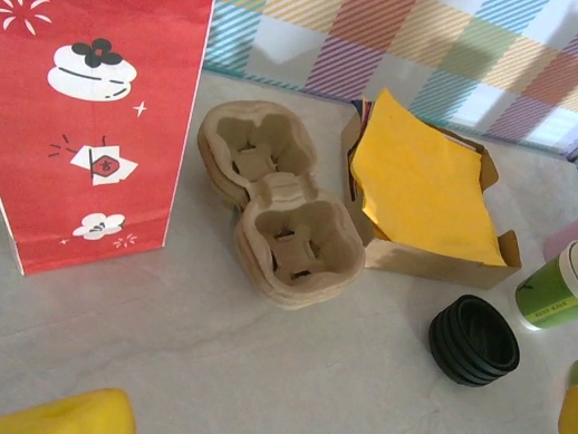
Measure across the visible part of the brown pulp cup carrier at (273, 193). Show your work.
Real span ≈ 21.6 cm
Endpoints: (228, 103), (326, 299)
Apparent span = sqrt((326 - 228)^2 + (299 - 103)^2) = 219 px
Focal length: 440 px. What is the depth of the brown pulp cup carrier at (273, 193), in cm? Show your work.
Depth = focal length * real span / apparent span = 440 * 21.6 / 219 = 43.4 cm
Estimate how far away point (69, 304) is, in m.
0.351
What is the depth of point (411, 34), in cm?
58.4
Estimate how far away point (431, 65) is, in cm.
63.5
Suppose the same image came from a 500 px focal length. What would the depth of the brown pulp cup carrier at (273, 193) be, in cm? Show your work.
Depth = focal length * real span / apparent span = 500 * 21.6 / 219 = 49.3 cm
